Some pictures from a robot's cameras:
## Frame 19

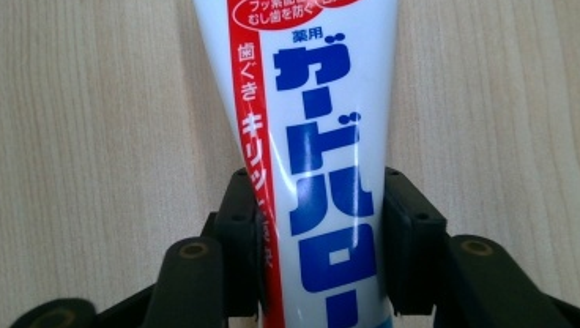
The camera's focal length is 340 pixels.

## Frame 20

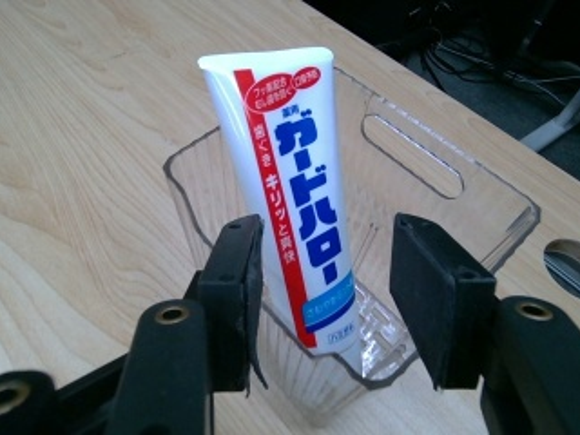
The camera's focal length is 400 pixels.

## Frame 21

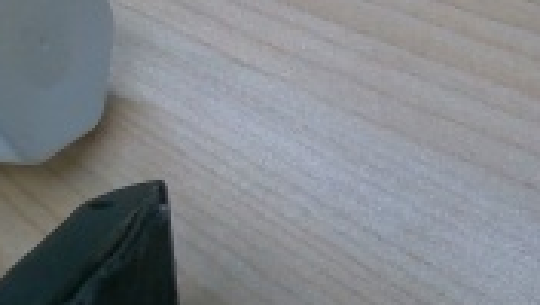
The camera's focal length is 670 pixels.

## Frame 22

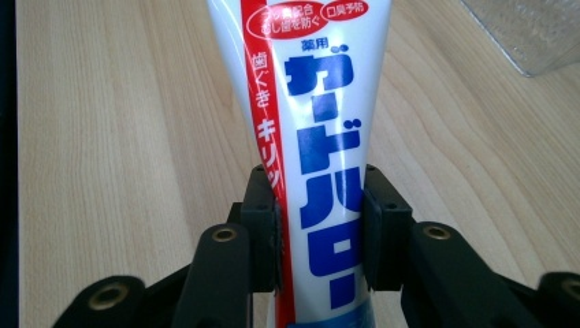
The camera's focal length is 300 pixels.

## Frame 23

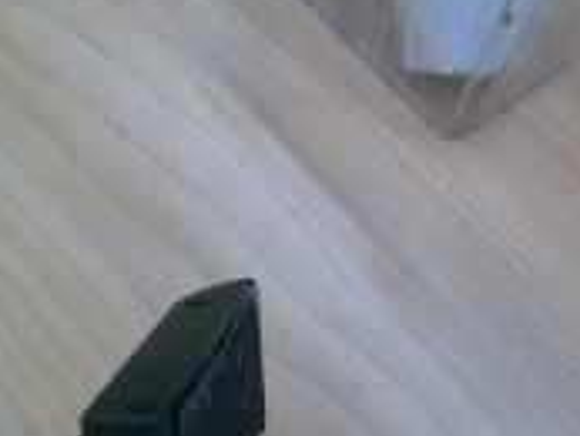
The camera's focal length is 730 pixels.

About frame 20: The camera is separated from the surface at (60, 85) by 13.0 in.
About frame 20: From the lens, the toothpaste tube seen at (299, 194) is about 6.0 in away.
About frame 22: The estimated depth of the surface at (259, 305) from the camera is 5.1 in.
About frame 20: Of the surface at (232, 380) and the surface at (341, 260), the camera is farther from the surface at (341, 260).
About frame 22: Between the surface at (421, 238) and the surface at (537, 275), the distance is 5.2 in.
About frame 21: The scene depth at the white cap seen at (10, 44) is 3.9 in.
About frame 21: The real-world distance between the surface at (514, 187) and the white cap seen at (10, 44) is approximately 3.3 in.
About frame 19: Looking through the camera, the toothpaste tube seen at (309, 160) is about 3.0 in away.
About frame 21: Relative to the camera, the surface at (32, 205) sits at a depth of 4.8 in.
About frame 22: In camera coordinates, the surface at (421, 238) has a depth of 2.6 in.
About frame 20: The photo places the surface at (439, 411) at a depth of 8.1 in.
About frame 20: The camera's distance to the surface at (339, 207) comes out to 6.4 in.
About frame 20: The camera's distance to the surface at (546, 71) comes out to 64.2 in.
